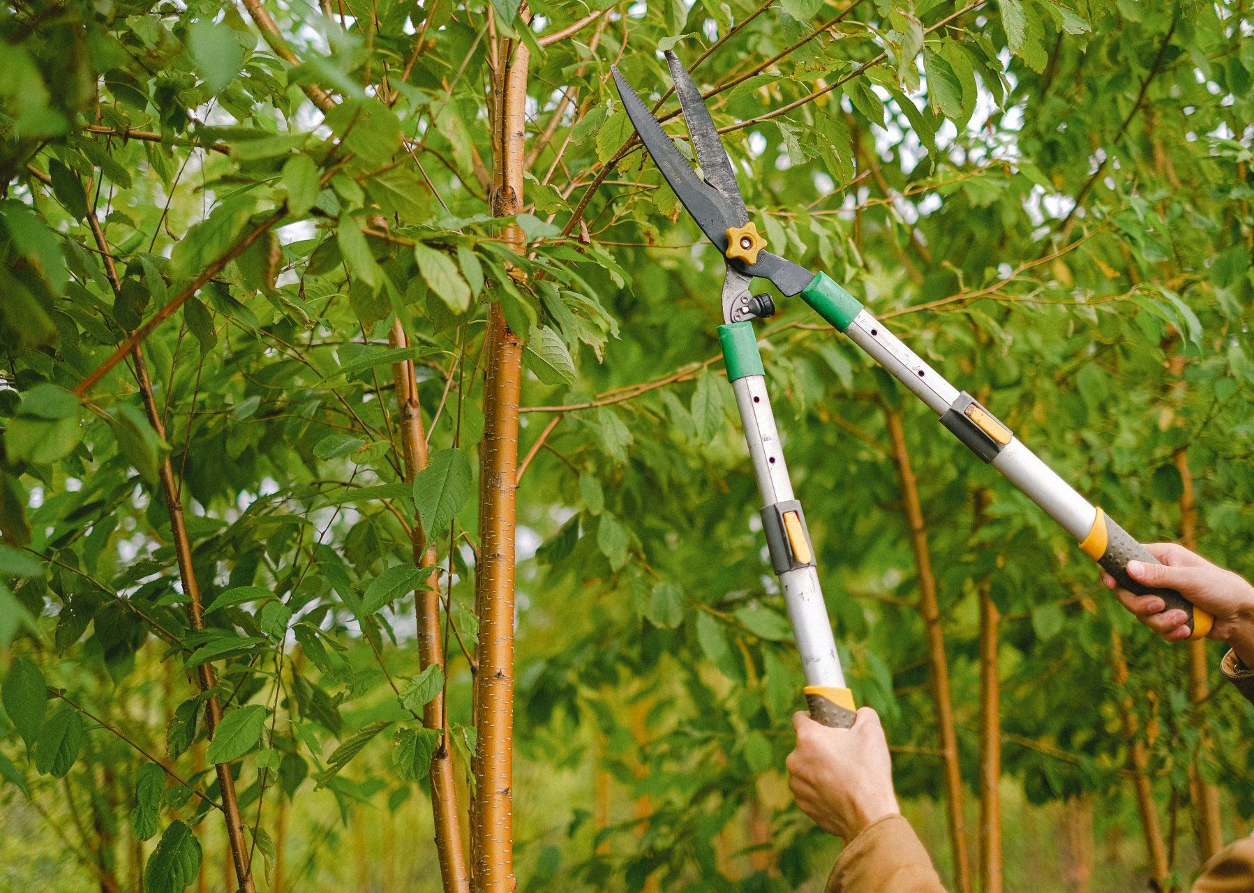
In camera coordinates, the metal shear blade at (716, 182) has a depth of 1106mm.
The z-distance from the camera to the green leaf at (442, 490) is 1005mm.
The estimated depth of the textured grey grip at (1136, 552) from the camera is 1119mm.
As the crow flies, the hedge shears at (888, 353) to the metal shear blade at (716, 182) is 225mm.
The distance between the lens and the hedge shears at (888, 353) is 1072mm.
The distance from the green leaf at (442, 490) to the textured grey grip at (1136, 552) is 651mm.
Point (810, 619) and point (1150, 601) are 370mm apart.
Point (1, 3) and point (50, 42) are 48mm apart.
